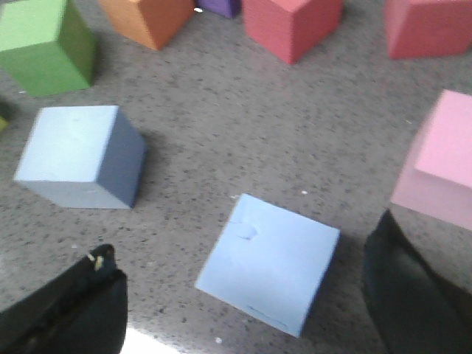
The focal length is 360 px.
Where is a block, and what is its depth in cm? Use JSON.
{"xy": [268, 262], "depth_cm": 19.8}
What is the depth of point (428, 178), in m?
0.210
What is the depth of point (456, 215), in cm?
23.4
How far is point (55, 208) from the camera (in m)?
0.303
